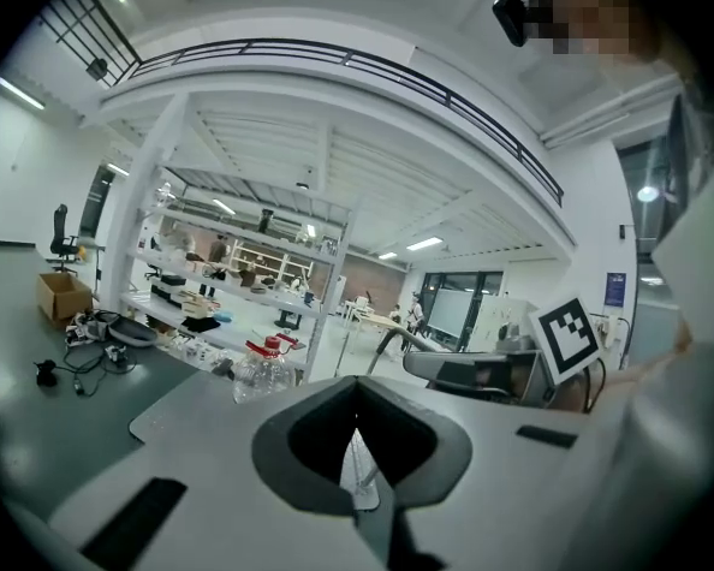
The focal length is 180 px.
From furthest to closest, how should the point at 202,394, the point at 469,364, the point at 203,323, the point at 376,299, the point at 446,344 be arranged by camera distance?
the point at 376,299 > the point at 446,344 > the point at 203,323 > the point at 202,394 > the point at 469,364

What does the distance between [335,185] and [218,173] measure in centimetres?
215.9

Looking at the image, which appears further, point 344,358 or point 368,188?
point 344,358

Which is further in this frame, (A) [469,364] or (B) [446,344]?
(B) [446,344]

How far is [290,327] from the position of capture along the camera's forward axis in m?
3.622

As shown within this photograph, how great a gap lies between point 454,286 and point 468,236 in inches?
78.85

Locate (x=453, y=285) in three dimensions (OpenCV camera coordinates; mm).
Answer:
(2793, -2, 4915)

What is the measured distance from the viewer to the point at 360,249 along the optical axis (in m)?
5.297

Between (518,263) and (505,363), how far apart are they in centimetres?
411.5

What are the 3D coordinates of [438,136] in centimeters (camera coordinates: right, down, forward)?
(72.6, -132.3, 127.5)

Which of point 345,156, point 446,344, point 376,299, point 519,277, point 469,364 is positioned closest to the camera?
point 469,364

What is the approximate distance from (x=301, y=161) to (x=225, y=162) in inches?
62.41

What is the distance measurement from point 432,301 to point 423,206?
10.333ft

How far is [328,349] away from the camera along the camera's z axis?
333.2 cm

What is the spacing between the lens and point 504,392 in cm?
12.6

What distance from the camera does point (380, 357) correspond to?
3.644 metres

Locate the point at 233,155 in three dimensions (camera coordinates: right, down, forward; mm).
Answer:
(-2148, -2296, 2415)

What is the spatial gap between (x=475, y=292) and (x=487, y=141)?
3608mm

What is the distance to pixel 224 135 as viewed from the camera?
6.165 feet

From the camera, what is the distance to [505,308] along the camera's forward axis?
2.553 m

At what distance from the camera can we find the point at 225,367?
53.39 inches

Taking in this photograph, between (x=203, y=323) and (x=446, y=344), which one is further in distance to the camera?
(x=446, y=344)

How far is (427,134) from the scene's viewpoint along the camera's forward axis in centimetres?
125.6
